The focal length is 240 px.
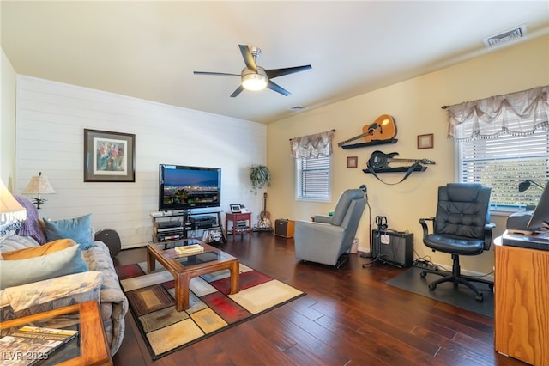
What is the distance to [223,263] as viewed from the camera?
2463mm

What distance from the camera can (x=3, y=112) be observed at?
2.85m

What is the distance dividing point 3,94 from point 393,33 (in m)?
4.42

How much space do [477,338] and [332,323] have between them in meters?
1.07

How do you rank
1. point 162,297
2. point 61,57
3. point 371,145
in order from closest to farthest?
1. point 162,297
2. point 61,57
3. point 371,145

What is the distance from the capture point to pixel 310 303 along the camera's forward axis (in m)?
2.38

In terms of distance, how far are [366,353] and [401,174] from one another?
2.76m

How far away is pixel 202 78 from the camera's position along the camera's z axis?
355cm

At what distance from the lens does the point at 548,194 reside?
1.53m

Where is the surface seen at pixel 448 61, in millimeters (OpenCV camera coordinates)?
(2192, -1532, 3086)

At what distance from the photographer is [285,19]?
227cm

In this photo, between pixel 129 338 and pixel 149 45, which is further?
pixel 149 45

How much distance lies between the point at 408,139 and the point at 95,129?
4.95 meters

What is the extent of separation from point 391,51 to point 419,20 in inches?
20.8

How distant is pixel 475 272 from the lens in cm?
303

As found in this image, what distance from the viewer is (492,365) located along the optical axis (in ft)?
5.18

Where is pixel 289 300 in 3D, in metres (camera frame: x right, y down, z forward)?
(0.15, 1.17, 2.44)

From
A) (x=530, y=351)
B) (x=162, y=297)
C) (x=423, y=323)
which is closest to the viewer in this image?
(x=530, y=351)

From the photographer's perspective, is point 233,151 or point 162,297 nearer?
point 162,297

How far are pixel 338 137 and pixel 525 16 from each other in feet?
8.80

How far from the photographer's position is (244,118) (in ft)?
18.5

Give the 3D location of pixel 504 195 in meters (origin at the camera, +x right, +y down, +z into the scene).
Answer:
(2.70, 0.15, 2.87)

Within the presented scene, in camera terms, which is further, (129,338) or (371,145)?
(371,145)
